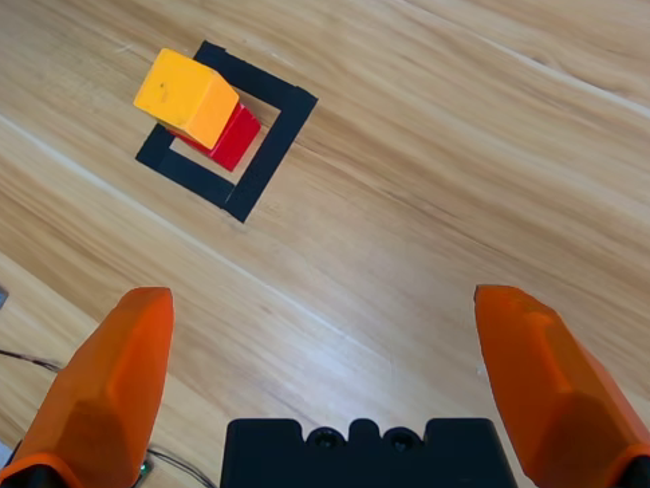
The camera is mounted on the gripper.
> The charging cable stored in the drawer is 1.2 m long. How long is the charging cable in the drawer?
1.2 m
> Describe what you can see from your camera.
A yellow-orange block sits on top of a red block, within a black square outline on a wood-grain surface. Two orange gripper fingers reach in from the lower left and lower right, with a black part between them at the bottom. Some thin wires are visible at the lower left.
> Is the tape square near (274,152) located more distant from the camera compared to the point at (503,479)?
yes
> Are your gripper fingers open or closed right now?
Open
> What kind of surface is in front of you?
It is a light brown surface with a wood-grain pattern.
